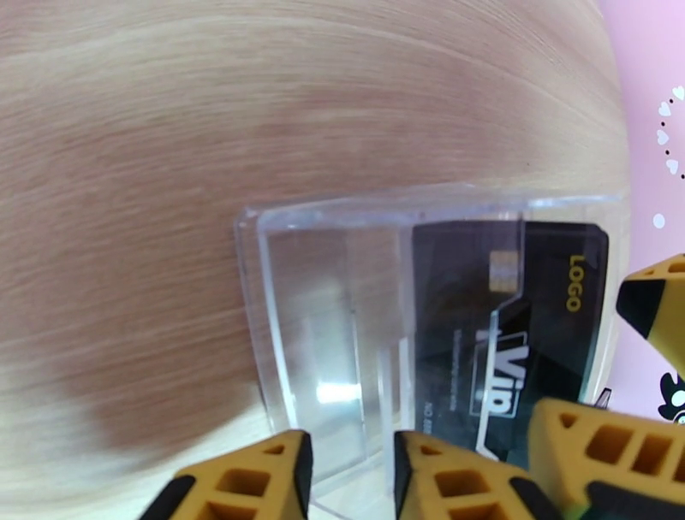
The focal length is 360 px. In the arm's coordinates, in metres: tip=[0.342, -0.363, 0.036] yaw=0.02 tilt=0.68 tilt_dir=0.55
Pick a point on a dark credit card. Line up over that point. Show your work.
Dark credit card: at (469, 264)
Spot straight below the gripper: (304, 404)
Error right in the picture ≈ 0.031 m
Error up in the picture ≈ 0.048 m
Picture right, in the arm's axes = (cos(yaw), sin(yaw)) = (cos(0.02), sin(0.02)) = (1.000, 0.020)
Picture up, in the arm's axes = (-sin(yaw), cos(yaw)) = (-0.020, 1.000)
Move = error right · picture right + error up · picture up = 0.031 · (1.000, 0.020) + 0.048 · (-0.020, 1.000) = (0.030, 0.049) m
Target = tip + move = (0.342, -0.363) + (0.030, 0.049) = (0.372, -0.314) m
Distance to move = √(0.030² + 0.049²) = 0.057 m
Lined up before moving (within 0.02 m)? 0.057 ≥ 0.02, so no
